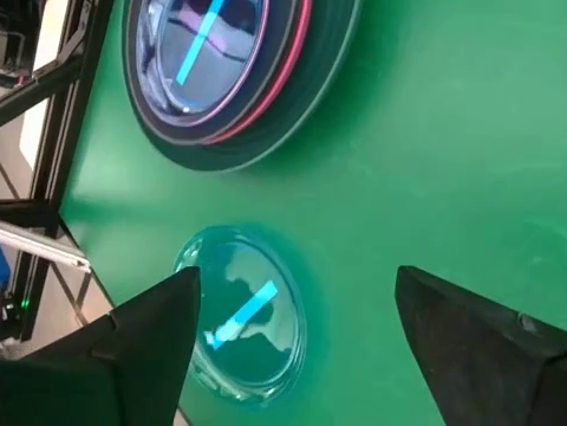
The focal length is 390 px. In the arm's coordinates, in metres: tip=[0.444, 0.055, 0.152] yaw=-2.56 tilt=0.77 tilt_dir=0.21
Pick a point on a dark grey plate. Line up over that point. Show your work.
Dark grey plate: pixel (234, 149)
Going straight down, the gripper lands at: (454, 226)
Error right in the image ≈ -0.146 m
Error up in the image ≈ 0.048 m
Image right, in the arm's axes = (cos(yaw), sin(yaw)) = (cos(-2.56), sin(-2.56)) = (-0.836, -0.549)
Image up, in the arm's axes = (-sin(yaw), cos(yaw)) = (0.549, -0.836)
Move = error right * image right + error up * image up = -0.146 * (-0.836, -0.549) + 0.048 * (0.549, -0.836) = (0.148, 0.040) m
Target = tip + move = (0.444, 0.055) + (0.148, 0.040) = (0.592, 0.095) m
Length of the move = sqrt(0.148^2 + 0.040^2) = 0.153 m
Already lined up (within 0.02 m)? 0.153 >= 0.02, so no
